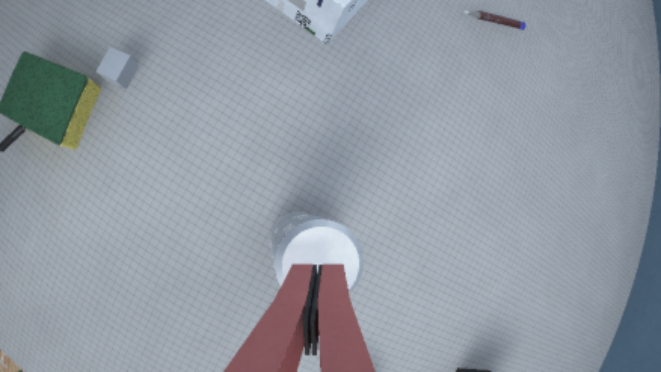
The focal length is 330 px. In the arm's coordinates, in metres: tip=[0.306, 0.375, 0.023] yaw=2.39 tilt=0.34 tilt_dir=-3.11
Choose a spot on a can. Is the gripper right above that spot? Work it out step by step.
Can: at (314, 245)
Going straight down, the gripper lands at: (302, 256)
Offset right in the image ≈ 0.007 m
Offset up in the image ≈ 0.006 m
Image right, in the arm's axes = (cos(yaw), sin(yaw)) = (cos(2.39), sin(2.39)) = (-0.731, 0.683)
Image up, in the arm's axes = (-sin(yaw), cos(yaw)) = (-0.683, -0.731)
Move = offset right * image right + offset up * image up = 0.007 * (-0.731, 0.683) + 0.006 * (-0.683, -0.731) = (-0.009, 0.000) m
Goal = tip + move = (0.306, 0.375) + (-0.009, 0.000) = (0.297, 0.375) m
Length of the move = sqrt((-0.009)^2 + 0.000^2) = 0.009 m
Lined up (within 0.02 m)? 0.009 < 0.02, so yes
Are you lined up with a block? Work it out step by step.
Block: at (118, 68)
Going straight down, the gripper lands at: (302, 256)
Offset right in the image ≈ -0.170 m
Offset up in the image ≈ 0.152 m
Image right, in the arm's axes = (cos(yaw), sin(yaw)) = (cos(2.39), sin(2.39)) = (-0.731, 0.683)
Image up, in the arm's axes = (-sin(yaw), cos(yaw)) = (-0.683, -0.731)
Move = offset right * image right + offset up * image up = -0.170 * (-0.731, 0.683) + 0.152 * (-0.683, -0.731) = (0.020, -0.227) m
Goal = tip + move = (0.306, 0.375) + (0.020, -0.227) = (0.326, 0.148) m
Length of the move = sqrt(0.020^2 + (-0.227)^2) = 0.228 m
Lined up (within 0.02 m)? 0.228 >= 0.02, so no
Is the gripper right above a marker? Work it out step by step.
Marker: at (496, 18)
Going straight down, the gripper lands at: (302, 256)
Offset right in the image ≈ 0.277 m
Offset up in the image ≈ 0.275 m
Image right, in the arm's axes = (cos(yaw), sin(yaw)) = (cos(2.39), sin(2.39)) = (-0.731, 0.683)
Image up, in the arm's axes = (-sin(yaw), cos(yaw)) = (-0.683, -0.731)
Move = offset right * image right + offset up * image up = 0.277 * (-0.731, 0.683) + 0.275 * (-0.683, -0.731) = (-0.390, -0.012) m
Goal = tip + move = (0.306, 0.375) + (-0.390, -0.012) = (-0.084, 0.363) m
Length of the move = sqrt((-0.390)^2 + (-0.012)^2) = 0.390 m
Lined up (within 0.02 m)? 0.390 >= 0.02, so no
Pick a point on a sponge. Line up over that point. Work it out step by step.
Sponge: at (49, 100)
Going straight down, the gripper lands at: (302, 256)
Offset right in the image ≈ -0.245 m
Offset up in the image ≈ 0.120 m
Image right, in the arm's axes = (cos(yaw), sin(yaw)) = (cos(2.39), sin(2.39)) = (-0.731, 0.683)
Image up, in the arm's axes = (-sin(yaw), cos(yaw)) = (-0.683, -0.731)
Move = offset right * image right + offset up * image up = -0.245 * (-0.731, 0.683) + 0.120 * (-0.683, -0.731) = (0.097, -0.255) m
Goal = tip + move = (0.306, 0.375) + (0.097, -0.255) = (0.403, 0.120) m
Length of the move = sqrt(0.097^2 + (-0.255)^2) = 0.273 m
Lined up before the move (within 0.02 m)? 0.273 >= 0.02, so no
